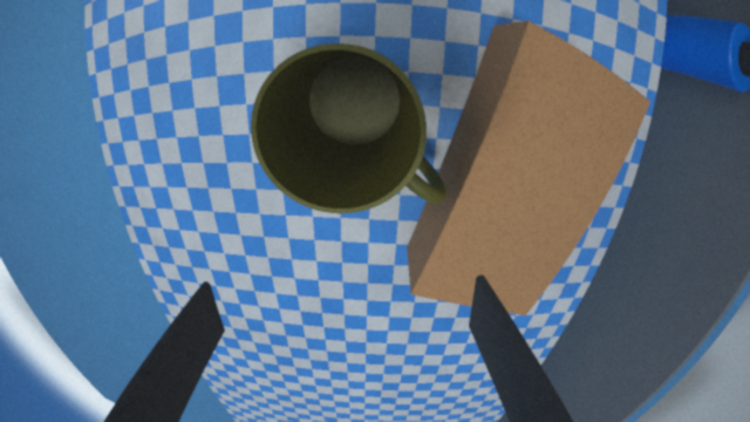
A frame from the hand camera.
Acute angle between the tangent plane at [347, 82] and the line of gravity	90°
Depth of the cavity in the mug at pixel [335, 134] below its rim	10 cm
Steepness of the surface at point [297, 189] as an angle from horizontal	89°
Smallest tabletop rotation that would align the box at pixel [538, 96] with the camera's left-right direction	74°
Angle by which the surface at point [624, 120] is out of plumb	90°
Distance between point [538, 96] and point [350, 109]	14 cm
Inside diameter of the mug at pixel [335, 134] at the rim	9 cm
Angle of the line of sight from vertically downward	30°
